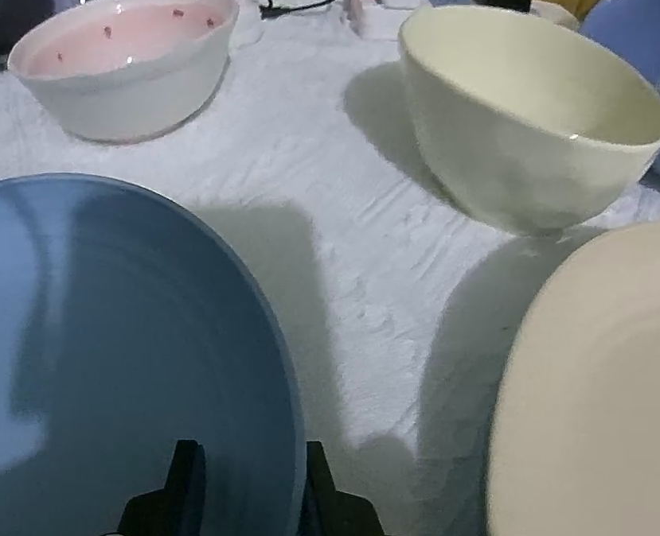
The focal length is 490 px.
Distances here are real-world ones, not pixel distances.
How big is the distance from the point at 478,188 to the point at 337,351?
0.270ft

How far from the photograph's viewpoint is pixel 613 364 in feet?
0.53

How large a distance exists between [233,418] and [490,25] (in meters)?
0.21

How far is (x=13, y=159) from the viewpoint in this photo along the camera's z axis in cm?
22.3

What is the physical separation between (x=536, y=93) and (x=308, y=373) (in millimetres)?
184

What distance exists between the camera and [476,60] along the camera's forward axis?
220mm

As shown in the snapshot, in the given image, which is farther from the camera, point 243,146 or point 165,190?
point 243,146

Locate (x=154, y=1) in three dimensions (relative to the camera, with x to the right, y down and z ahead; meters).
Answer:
(-0.097, -0.164, 0.250)

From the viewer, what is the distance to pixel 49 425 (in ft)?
0.41

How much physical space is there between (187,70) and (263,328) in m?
0.14

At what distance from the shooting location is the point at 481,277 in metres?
0.18

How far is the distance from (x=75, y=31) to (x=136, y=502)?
0.876 ft

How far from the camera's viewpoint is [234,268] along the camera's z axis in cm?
12.6

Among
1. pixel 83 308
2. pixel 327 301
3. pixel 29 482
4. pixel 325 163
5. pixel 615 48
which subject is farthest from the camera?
pixel 615 48

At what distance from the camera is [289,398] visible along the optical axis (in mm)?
106

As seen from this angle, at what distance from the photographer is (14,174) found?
0.21 metres

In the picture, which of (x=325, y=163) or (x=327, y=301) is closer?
(x=327, y=301)

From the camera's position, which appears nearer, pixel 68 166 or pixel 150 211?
pixel 150 211

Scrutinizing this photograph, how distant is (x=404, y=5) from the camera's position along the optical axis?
0.30 meters

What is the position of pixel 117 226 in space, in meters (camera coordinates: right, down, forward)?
(-0.067, -0.014, 0.145)

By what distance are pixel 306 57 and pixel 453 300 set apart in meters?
0.20

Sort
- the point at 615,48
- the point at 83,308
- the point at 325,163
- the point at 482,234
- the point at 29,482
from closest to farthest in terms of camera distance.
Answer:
the point at 29,482, the point at 83,308, the point at 482,234, the point at 325,163, the point at 615,48

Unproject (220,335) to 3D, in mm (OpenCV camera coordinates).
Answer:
(-29, 18, 127)
